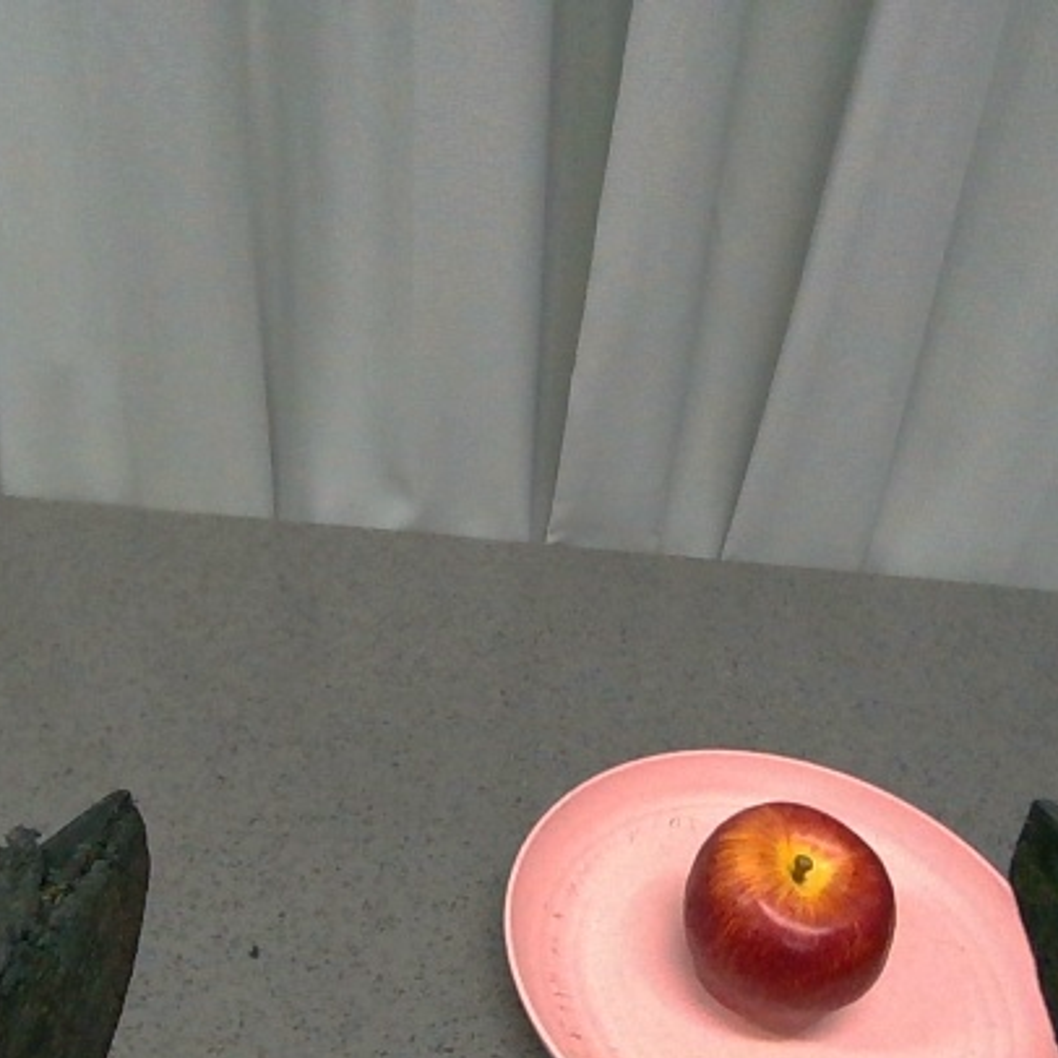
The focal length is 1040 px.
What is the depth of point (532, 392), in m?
0.700
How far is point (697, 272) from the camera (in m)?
0.643
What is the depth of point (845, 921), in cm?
38.1
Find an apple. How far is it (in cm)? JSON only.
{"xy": [785, 887], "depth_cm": 38.9}
